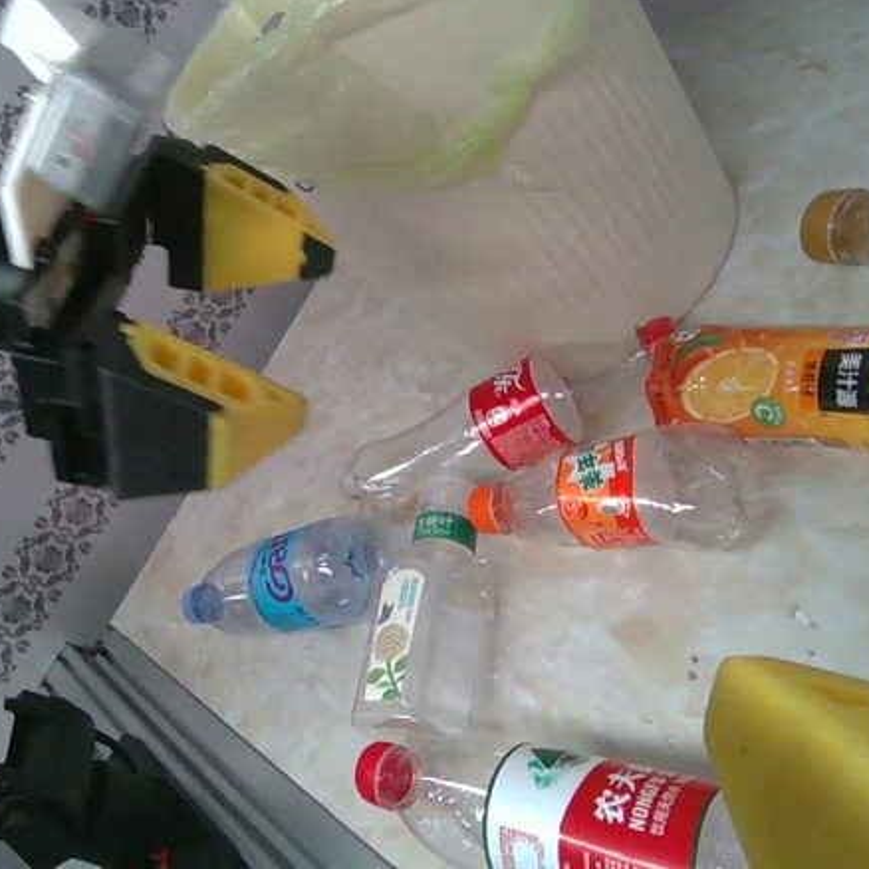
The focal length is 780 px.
[request] If the goal is to get the gold-brown cap at pixel (820,215) nearer the photo's vertical midline, should I tap its right or left side?
1) right
2) left
[reply] 1
[request] If someone wants the gripper to touch the gold-brown cap at pixel (820,215), which way, right or left, should they move it in the camera's view?
1) right
2) left
[reply] 1
